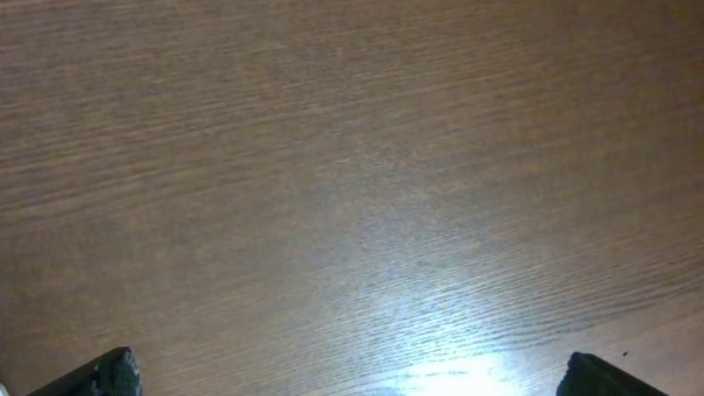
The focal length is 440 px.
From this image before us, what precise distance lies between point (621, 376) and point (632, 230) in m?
0.302

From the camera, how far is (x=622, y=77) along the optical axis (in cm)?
30.7

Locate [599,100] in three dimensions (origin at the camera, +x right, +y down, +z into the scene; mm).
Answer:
(170, -67, 305)

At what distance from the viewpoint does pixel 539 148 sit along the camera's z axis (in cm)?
29.8

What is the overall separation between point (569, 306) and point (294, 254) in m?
0.212

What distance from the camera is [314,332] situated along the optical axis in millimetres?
277

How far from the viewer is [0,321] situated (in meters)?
0.230

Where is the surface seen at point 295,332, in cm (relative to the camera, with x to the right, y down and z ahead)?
(-3.5, 8.4, 27.4)

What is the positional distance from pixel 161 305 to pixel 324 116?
14.3 cm

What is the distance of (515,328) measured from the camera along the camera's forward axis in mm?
317

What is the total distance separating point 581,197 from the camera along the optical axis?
12.35 inches

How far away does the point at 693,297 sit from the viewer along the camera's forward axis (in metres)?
0.359

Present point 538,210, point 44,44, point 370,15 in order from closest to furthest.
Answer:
point 44,44 → point 370,15 → point 538,210

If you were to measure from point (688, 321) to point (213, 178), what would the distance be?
0.392m

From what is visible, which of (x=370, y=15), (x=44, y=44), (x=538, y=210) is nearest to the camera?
(x=44, y=44)

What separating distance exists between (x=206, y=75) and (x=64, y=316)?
5.99 inches

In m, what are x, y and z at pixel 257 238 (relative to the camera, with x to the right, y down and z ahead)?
(-0.055, 0.024, 0.259)

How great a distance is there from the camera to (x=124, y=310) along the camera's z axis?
246mm

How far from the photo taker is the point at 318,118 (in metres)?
0.257

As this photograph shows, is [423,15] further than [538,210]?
No

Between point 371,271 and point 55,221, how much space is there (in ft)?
0.587

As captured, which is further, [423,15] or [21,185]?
[423,15]
